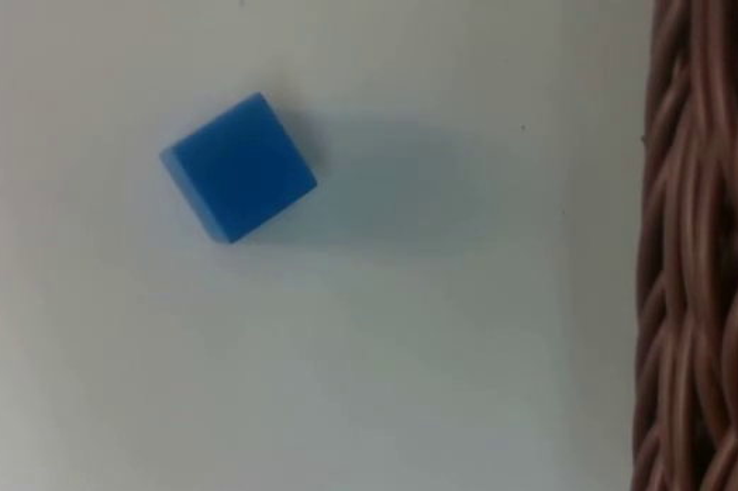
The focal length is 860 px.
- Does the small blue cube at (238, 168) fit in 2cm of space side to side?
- No.
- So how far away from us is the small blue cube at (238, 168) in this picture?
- ~24.1cm.
